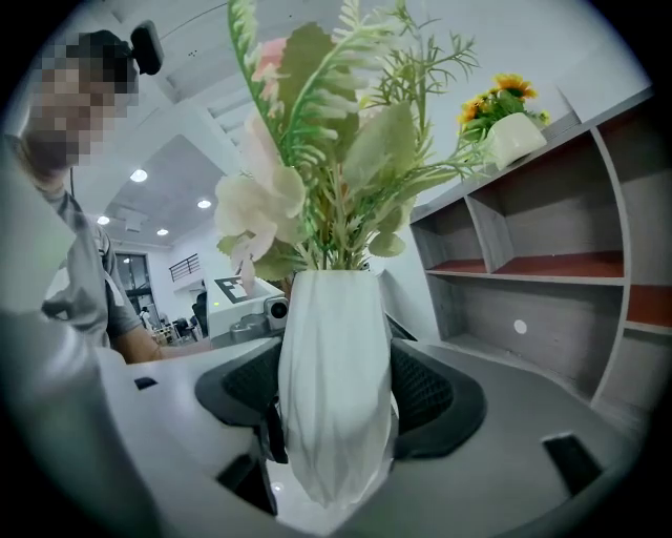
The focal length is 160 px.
Quick one: the spot at (326,401) or the spot at (330,251), which is farther out from the camera? The spot at (330,251).
The vase seen at (336,368): more than 100mm from the lens or not? Reply YES or NO. NO.
How much distance separates the camera from the spot at (337,266) (mm)? 91mm.
